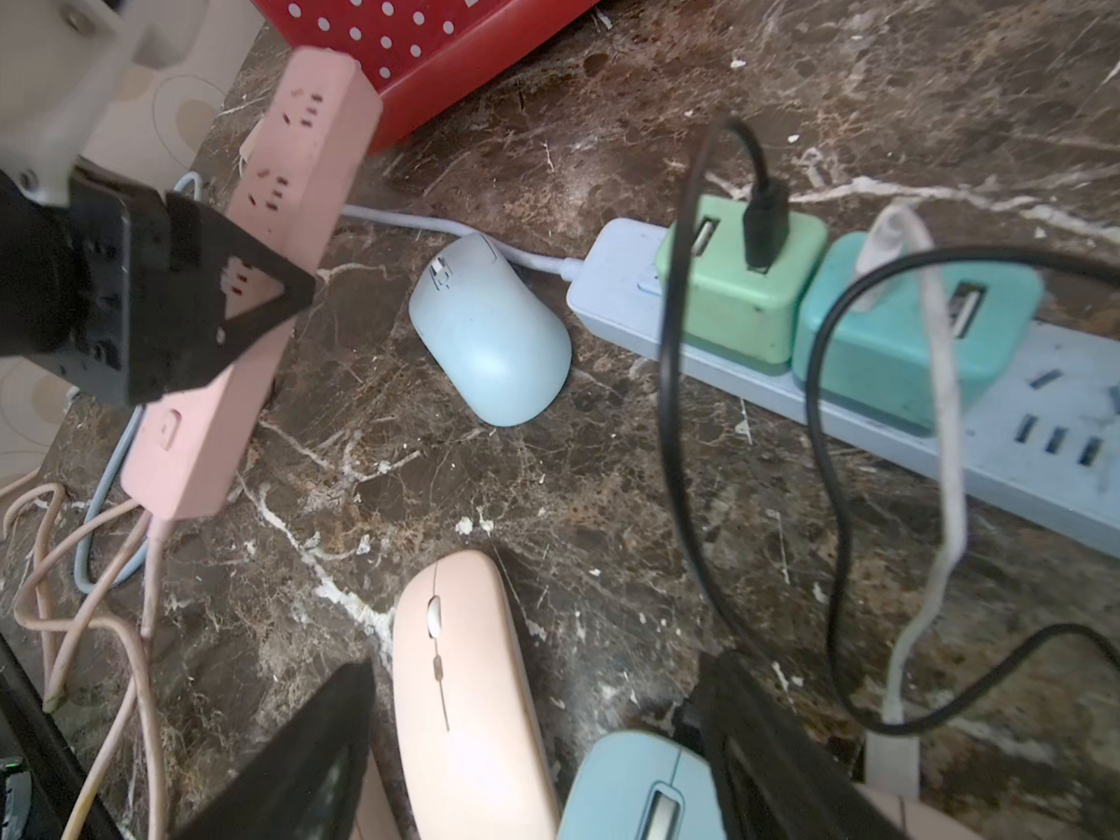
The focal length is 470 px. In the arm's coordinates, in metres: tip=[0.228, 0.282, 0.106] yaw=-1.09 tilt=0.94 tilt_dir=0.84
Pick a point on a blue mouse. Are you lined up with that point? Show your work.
Blue mouse: at (638, 793)
Going straight down, the gripper lands at: (650, 660)
Offset right in the picture ≈ -0.001 m
Offset up in the picture ≈ -0.033 m
Picture right, in the arm's axes = (cos(yaw), sin(yaw)) = (cos(-1.09), sin(-1.09)) = (0.462, -0.887)
Picture up, in the arm's axes = (-sin(yaw), cos(yaw)) = (0.887, 0.462)
Move = offset right · picture right + offset up · picture up = -0.001 · (0.462, -0.887) + (-0.033) · (0.887, 0.462) = (-0.030, -0.014) m
New position = tip + move = (0.228, 0.282) + (-0.030, -0.014) = (0.198, 0.268) m
Length of the move = √((-0.030)² + (-0.014)²) = 0.033 m
Lined up (within 0.02 m)? 0.033 ≥ 0.02, so no
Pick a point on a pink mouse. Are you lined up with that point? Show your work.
Pink mouse: at (471, 691)
Going straight down, the gripper lands at: (650, 660)
Offset right in the picture ≈ -0.062 m
Offset up in the picture ≈ -0.011 m
Picture right, in the arm's axes = (cos(yaw), sin(yaw)) = (cos(-1.09), sin(-1.09)) = (0.462, -0.887)
Picture up, in the arm's axes = (-sin(yaw), cos(yaw)) = (0.887, 0.462)
Move = offset right · picture right + offset up · picture up = -0.062 · (0.462, -0.887) + (-0.011) · (0.887, 0.462) = (-0.038, 0.050) m
New position = tip + move = (0.228, 0.282) + (-0.038, 0.050) = (0.190, 0.332) m
Length of the move = √((-0.038)² + 0.050²) = 0.063 m
Lined up (within 0.02 m)? 0.063 ≥ 0.02, so no
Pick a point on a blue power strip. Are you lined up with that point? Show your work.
Blue power strip: at (1066, 436)
Going straight down, the gripper lands at: (650, 660)
Offset right in the picture ≈ 0.120 m
Offset up in the picture ≈ 0.053 m
Picture right, in the arm's axes = (cos(yaw), sin(yaw)) = (cos(-1.09), sin(-1.09)) = (0.462, -0.887)
Picture up, in the arm's axes = (-sin(yaw), cos(yaw)) = (0.887, 0.462)
Move = offset right · picture right + offset up · picture up = 0.120 · (0.462, -0.887) + 0.053 · (0.887, 0.462) = (0.102, -0.082) m
New position = tip + move = (0.228, 0.282) + (0.102, -0.082) = (0.330, 0.200) m
Length of the move = √(0.102² + (-0.082)²) = 0.131 m
Lined up (within 0.02 m)? 0.131 ≥ 0.02, so no
